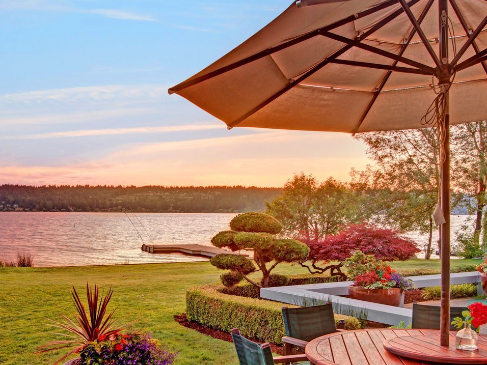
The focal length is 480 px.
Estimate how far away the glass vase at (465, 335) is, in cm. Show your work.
Edges: (466, 323), (466, 350)
True size ≈ 15.3 cm
Size in pixels = 350 - 323 = 27 px
Depth = focal length · true size / size in pixels = 480 · 15.3 / 27 = 272.0 cm
